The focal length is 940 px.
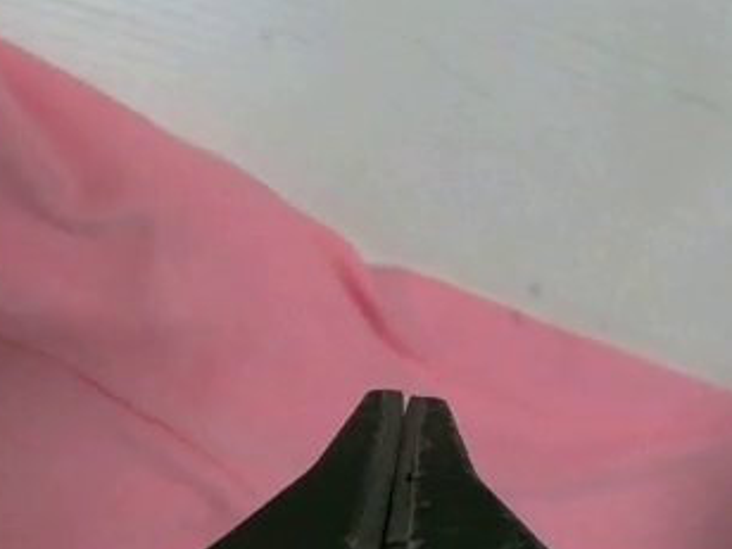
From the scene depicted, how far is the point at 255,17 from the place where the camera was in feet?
0.788

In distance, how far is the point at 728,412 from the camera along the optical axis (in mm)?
403

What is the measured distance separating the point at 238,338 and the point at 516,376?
11.0 cm

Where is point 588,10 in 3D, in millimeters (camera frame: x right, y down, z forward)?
(70, -82, 290)

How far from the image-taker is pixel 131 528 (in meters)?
0.273

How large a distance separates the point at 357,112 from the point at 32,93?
0.085 metres

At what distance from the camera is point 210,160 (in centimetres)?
24.7

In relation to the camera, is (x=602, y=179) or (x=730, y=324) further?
(x=730, y=324)

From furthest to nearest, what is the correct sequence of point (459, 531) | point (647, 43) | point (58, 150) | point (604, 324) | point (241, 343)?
point (604, 324) > point (647, 43) > point (241, 343) > point (58, 150) > point (459, 531)

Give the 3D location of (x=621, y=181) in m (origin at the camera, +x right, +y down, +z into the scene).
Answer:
(0.090, -0.032, 0.322)

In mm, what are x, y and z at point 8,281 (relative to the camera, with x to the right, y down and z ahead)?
(-86, 2, 233)

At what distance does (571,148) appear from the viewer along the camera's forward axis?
1.004ft

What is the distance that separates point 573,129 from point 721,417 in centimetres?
17.3

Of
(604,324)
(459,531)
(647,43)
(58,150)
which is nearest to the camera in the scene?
(459,531)

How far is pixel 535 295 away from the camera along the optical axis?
0.320 metres

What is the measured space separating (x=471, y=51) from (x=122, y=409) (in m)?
0.142

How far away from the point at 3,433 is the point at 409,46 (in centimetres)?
15.0

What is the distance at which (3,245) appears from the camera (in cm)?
22.9

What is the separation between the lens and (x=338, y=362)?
290 mm

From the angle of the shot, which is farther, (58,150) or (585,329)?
(585,329)

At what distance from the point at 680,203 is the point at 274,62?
6.75 inches

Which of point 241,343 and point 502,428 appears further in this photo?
point 502,428

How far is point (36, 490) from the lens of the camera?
0.836ft
